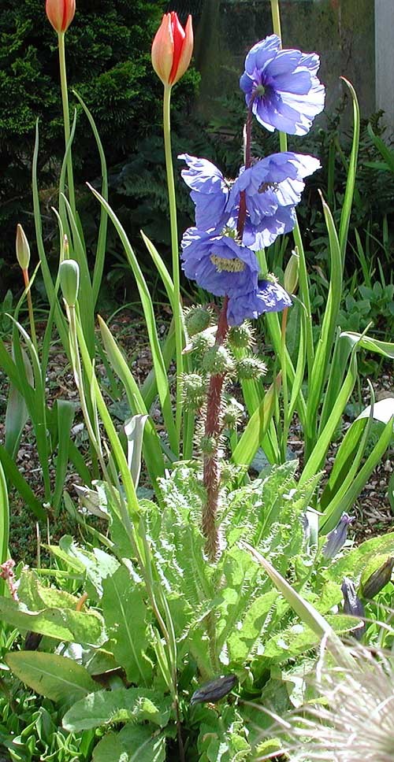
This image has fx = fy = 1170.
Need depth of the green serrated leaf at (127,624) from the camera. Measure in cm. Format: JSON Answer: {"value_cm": 92.7}
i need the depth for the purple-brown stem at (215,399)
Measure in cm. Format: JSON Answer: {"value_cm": 91.4}
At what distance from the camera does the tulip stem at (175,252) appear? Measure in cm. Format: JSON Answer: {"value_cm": 115.1}
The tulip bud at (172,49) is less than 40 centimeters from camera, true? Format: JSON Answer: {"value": false}
